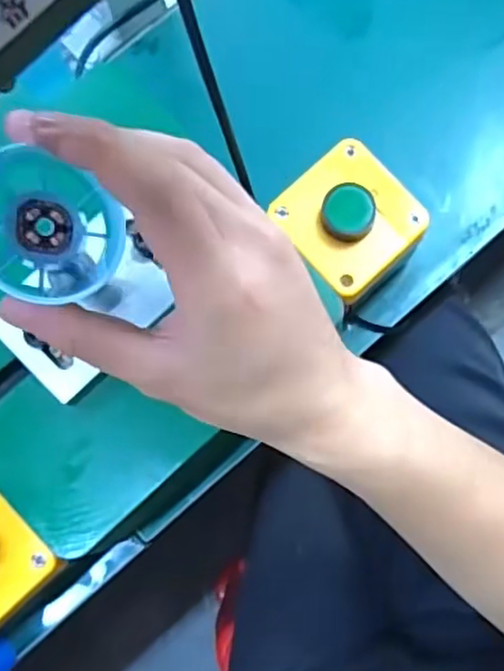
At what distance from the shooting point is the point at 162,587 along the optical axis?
1.038 metres

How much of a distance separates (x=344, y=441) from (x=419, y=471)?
40 mm

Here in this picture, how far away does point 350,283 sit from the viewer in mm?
355

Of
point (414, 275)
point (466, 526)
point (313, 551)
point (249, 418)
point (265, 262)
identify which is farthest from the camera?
point (313, 551)

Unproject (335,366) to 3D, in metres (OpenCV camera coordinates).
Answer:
(0.036, 0.014, 0.275)

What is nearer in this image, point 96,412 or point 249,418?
point 249,418

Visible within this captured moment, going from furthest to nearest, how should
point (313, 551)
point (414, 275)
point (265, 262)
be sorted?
1. point (313, 551)
2. point (414, 275)
3. point (265, 262)

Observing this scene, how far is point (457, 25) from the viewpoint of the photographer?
0.440m

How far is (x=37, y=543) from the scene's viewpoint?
1.104ft

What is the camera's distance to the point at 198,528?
3.424 feet

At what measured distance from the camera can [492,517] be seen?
0.302 m

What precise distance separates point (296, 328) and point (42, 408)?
15.4cm

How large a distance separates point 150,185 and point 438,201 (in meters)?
0.252

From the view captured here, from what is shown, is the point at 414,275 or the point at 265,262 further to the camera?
the point at 414,275

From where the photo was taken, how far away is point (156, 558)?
1034mm

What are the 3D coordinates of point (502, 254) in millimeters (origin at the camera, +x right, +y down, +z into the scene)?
(429, -136, 1091)

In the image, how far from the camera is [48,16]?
0.338 feet

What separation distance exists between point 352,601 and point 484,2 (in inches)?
17.03

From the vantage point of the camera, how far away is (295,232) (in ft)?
1.192

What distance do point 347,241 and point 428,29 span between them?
7.17 inches

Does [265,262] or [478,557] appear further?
[478,557]

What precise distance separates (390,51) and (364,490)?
0.972 ft

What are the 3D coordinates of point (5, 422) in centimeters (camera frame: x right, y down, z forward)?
(-12.2, 4.6, 34.4)
